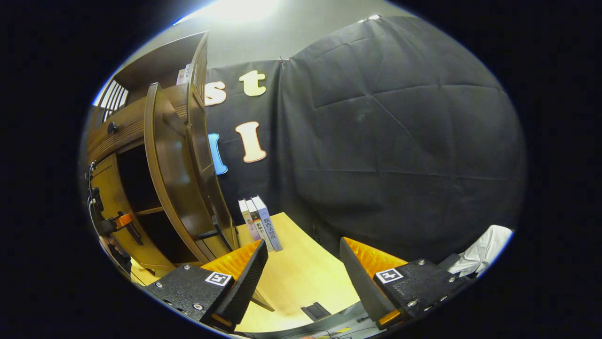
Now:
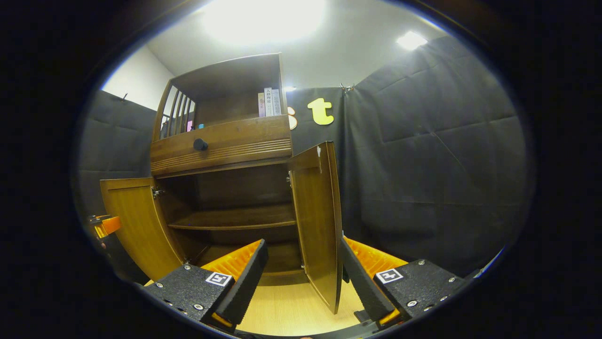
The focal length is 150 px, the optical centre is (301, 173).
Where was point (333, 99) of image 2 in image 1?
[268, 71]
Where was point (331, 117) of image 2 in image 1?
[263, 88]
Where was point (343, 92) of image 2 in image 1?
[280, 64]
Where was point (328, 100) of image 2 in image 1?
[262, 72]
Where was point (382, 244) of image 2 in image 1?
[326, 218]
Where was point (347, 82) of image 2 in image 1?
[287, 55]
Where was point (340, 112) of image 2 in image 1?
[274, 83]
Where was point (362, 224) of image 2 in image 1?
[302, 198]
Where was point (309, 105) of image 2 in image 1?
[241, 78]
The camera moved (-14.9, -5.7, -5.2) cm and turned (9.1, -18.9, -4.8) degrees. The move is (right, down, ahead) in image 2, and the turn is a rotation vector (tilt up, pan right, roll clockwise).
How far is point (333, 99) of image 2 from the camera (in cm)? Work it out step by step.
In image 1: (268, 71)
Lens distortion: too large to triangulate
Depth ≈ 123.5 cm
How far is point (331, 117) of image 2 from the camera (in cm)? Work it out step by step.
In image 1: (263, 88)
Lens distortion: too large to triangulate
Depth ≈ 121.5 cm
